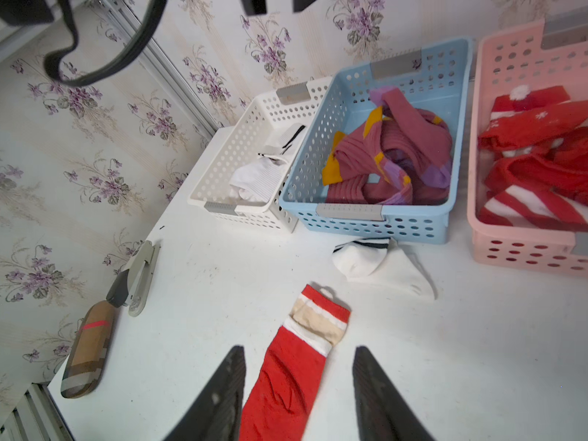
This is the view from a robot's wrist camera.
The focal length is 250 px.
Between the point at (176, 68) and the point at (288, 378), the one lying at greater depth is the point at (176, 68).
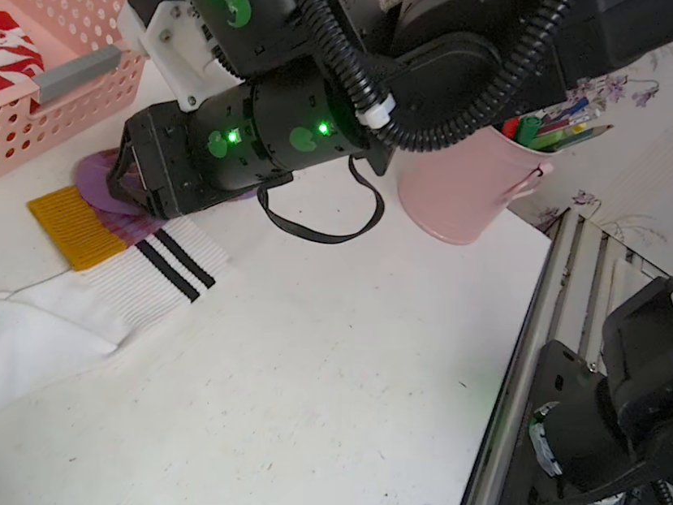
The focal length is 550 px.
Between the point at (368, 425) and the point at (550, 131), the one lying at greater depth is the point at (550, 131).
